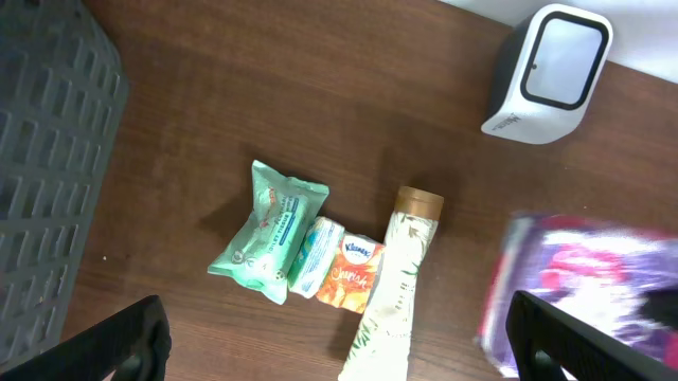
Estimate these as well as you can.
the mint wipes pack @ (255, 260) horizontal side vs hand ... left
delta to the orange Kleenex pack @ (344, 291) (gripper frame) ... 0.5 cm right / 17.1 cm down / 19.6 cm forward
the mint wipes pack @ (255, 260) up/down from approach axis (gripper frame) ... 12.7 cm down
